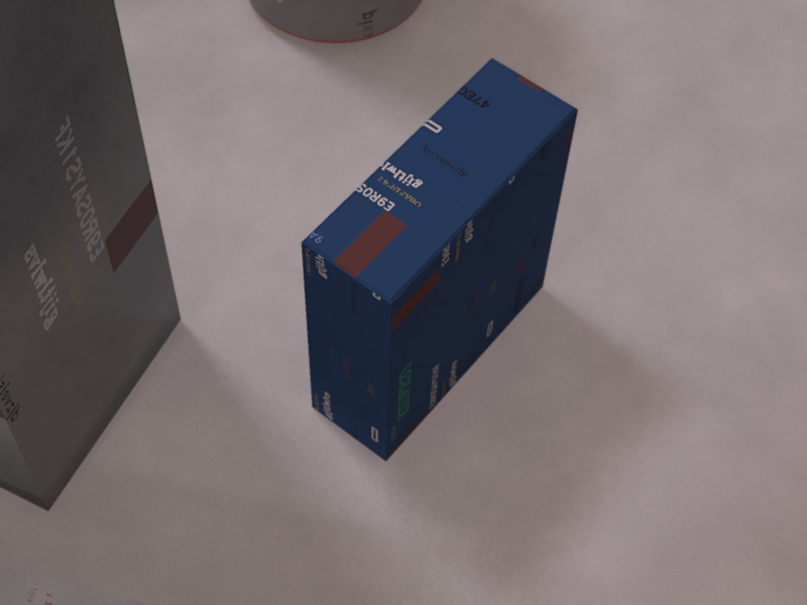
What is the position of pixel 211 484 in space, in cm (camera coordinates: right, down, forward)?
(-5.4, 5.1, 39.4)

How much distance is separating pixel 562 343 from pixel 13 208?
0.592 ft

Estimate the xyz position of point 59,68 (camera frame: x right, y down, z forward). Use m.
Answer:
(-0.073, -0.050, 0.298)

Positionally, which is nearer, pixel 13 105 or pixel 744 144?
pixel 13 105

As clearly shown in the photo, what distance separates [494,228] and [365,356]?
4.7 centimetres

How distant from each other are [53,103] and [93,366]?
0.316 ft

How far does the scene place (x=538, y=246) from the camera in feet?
1.318

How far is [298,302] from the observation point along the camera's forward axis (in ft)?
1.401

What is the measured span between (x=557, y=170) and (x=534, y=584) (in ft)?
0.369

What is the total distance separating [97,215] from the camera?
0.343 m

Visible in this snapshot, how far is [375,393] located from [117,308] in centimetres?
7.3

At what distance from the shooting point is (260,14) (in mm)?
484

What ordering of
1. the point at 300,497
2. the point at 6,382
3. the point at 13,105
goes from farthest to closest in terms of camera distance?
1. the point at 300,497
2. the point at 6,382
3. the point at 13,105

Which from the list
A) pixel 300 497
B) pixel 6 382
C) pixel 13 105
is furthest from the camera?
pixel 300 497

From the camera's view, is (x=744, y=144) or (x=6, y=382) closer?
(x=6, y=382)

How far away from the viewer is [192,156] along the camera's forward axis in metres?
0.456

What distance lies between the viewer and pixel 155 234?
1.245ft

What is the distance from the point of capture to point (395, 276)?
33.0cm

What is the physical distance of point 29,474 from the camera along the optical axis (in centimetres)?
36.8

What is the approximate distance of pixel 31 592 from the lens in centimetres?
35.2

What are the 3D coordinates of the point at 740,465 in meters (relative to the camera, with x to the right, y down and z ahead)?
(0.097, 0.047, 0.401)

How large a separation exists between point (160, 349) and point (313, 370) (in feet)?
0.186

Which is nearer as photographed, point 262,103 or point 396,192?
point 396,192
